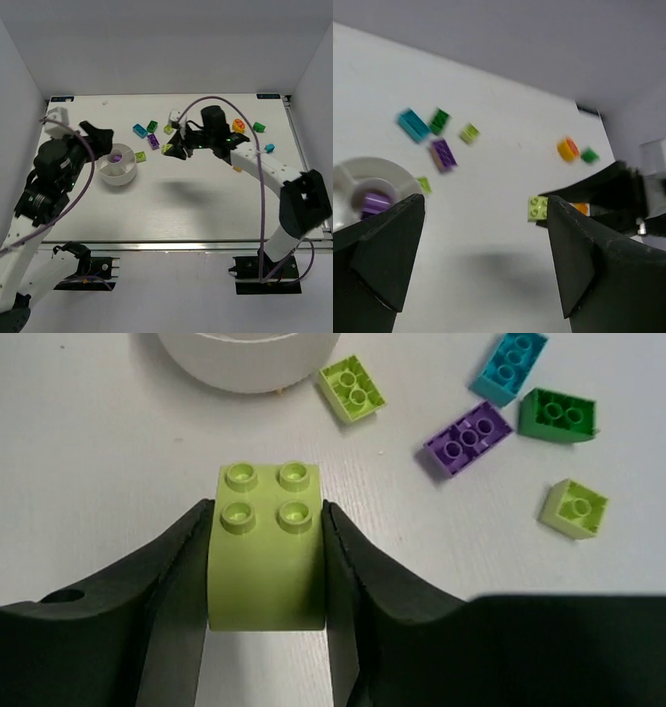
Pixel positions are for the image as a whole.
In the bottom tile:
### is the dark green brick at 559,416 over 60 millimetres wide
no

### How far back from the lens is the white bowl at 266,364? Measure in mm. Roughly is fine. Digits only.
301

